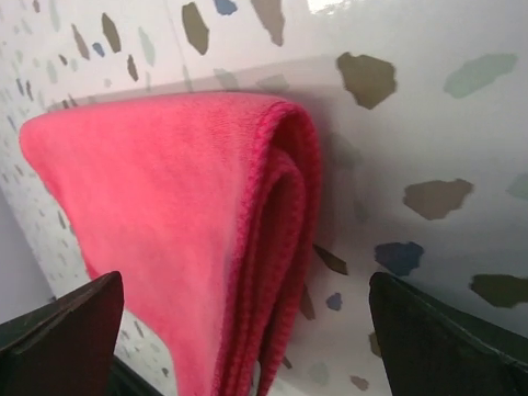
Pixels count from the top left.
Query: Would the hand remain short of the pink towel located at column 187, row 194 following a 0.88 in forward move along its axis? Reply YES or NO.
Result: YES
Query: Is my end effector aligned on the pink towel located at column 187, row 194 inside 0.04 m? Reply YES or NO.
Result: YES
